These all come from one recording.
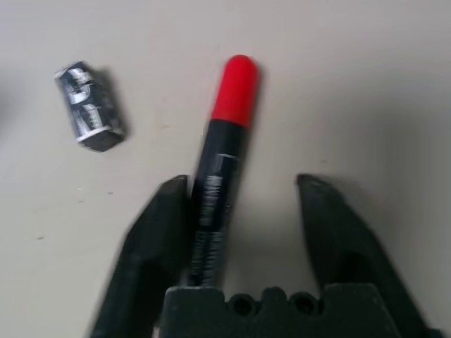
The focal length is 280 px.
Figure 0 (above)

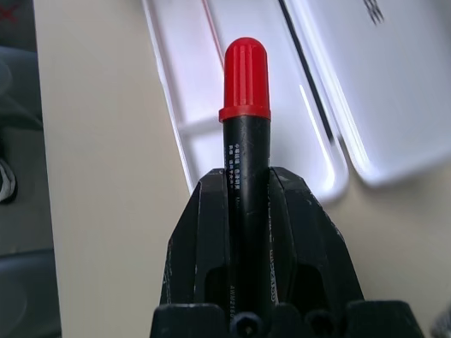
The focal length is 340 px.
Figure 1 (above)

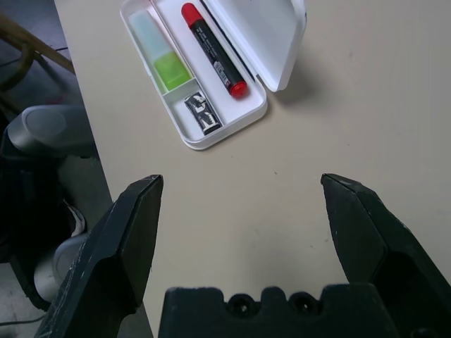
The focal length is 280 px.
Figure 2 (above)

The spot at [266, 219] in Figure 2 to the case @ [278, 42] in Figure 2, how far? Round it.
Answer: 5 inches.
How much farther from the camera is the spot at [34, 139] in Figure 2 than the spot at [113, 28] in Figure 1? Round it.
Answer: 8 inches.
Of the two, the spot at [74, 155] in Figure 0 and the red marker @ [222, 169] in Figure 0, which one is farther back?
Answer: The spot at [74, 155] in Figure 0.
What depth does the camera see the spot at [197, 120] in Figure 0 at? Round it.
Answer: 5 inches.
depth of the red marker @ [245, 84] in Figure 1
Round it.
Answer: 5 inches.
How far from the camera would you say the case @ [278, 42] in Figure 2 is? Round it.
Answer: 8 inches.
